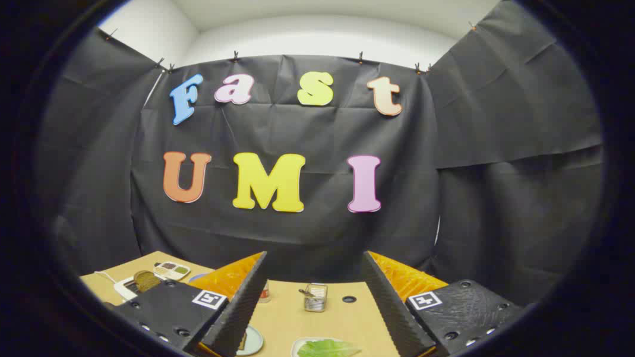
**Has the small metal tin at pixel (319,297) got more than 30 inches of space between it and the camera?**
No

**What distance is there between the spot at pixel (161,152) and the small metal tin at pixel (319,297)? Roughly is fine.**
46 inches

**Need depth of the spot at pixel (368,67) from the camera. Roughly is fine.**
38 inches

**For this image, determine the depth of the spot at pixel (335,306). Roughly is fine.**
22 inches

**How far from the camera would you say the spot at pixel (445,245) is? Roughly is fine.**
29 inches

